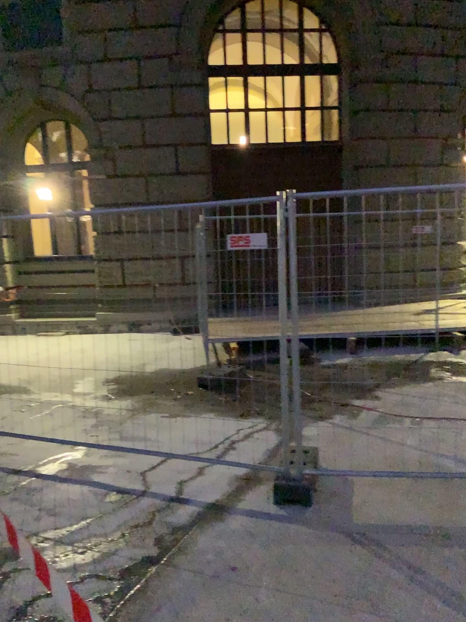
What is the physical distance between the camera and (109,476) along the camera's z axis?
3.73 m

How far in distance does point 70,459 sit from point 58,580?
1492mm

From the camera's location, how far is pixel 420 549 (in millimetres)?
2721

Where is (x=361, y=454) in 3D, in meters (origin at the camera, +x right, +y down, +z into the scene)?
(0.97, 1.13, 3.88)

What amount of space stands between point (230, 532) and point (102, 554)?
718mm

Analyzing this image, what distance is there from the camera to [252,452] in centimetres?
409

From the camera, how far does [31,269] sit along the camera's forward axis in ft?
13.4

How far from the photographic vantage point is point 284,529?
2965 mm

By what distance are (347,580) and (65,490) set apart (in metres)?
1.97

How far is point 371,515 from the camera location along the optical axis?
3070mm

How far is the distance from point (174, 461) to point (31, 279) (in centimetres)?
182

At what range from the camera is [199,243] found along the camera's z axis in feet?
11.4

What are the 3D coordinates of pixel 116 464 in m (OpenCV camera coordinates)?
(-0.88, 1.22, 3.93)

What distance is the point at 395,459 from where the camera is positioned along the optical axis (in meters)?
3.78

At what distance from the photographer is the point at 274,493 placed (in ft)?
11.1

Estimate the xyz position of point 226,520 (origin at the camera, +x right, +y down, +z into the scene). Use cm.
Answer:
(-4, 130, 310)
